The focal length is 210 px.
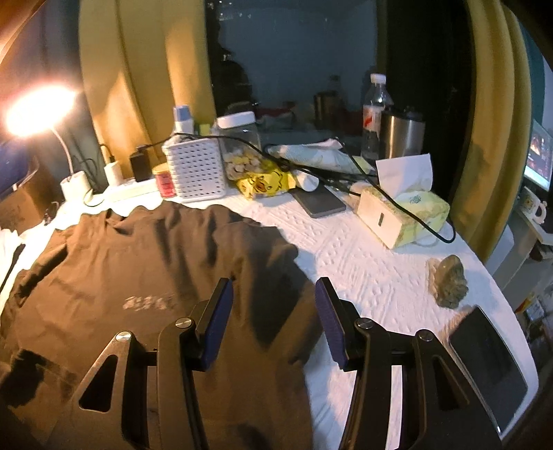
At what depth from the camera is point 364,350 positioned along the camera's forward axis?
0.205ft

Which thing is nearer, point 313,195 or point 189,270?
point 189,270

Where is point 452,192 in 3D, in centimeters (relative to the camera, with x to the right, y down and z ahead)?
(52.0, -9.9, 45.9)

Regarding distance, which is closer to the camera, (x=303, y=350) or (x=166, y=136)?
(x=303, y=350)

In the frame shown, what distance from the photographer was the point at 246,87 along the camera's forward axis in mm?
525

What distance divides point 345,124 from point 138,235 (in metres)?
0.67

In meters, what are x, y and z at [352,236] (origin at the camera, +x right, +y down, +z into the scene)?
(0.104, 0.014, 0.274)

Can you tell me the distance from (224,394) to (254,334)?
0.196 feet

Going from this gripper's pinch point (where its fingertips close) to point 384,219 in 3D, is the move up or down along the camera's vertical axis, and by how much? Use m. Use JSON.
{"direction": "up", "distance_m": 0.046}

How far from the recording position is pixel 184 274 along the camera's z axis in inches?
8.73

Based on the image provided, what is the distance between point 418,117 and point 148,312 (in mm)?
464

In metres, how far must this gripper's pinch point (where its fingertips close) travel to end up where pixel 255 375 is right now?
0.08

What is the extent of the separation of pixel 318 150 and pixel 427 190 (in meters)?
0.19

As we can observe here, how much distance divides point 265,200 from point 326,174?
0.12m

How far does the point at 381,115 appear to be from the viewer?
31.0 centimetres

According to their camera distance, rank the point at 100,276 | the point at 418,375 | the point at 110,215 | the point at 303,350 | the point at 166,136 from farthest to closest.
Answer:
the point at 166,136
the point at 110,215
the point at 100,276
the point at 303,350
the point at 418,375

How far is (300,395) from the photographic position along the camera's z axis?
123mm

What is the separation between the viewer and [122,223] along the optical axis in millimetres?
300

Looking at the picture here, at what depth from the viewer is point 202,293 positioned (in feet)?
0.66

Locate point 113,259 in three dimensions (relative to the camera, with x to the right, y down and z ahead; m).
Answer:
(-0.241, 0.049, 0.249)

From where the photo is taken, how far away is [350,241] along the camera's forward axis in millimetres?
268

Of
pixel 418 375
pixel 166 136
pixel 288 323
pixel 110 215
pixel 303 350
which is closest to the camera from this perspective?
pixel 418 375

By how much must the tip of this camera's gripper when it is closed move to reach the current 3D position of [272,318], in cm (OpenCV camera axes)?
(-0.3, 4.6, 4.8)

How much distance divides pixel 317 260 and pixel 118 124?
49.9 centimetres

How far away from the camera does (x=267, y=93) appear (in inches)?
22.00

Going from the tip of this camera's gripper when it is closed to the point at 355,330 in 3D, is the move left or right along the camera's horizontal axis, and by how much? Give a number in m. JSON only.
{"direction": "right", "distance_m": 0.030}

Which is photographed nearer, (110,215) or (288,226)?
(288,226)
